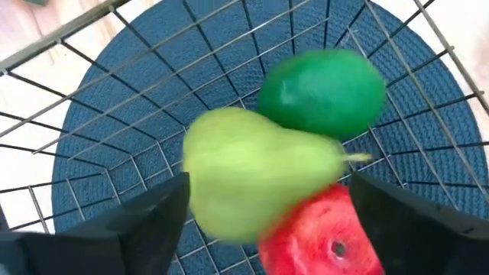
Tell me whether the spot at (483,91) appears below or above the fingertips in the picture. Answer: The spot at (483,91) appears above the fingertips in the picture.
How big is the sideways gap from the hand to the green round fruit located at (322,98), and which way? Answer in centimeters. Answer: The lateral move that lines the hand up with the green round fruit located at (322,98) is 3.3 centimeters right.
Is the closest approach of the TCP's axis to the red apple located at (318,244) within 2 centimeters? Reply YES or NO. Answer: NO.
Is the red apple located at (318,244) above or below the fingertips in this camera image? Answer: The red apple located at (318,244) appears below the fingertips in the camera image.
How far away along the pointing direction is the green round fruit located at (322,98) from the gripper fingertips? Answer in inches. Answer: The forward offset of the green round fruit located at (322,98) from the gripper's fingertips along the gripper's pointing direction is 1.7 inches.
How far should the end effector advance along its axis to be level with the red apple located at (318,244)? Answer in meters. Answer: Along the gripper's pointing direction, the red apple located at (318,244) lies ahead of the fingertips by 0.007 meters.
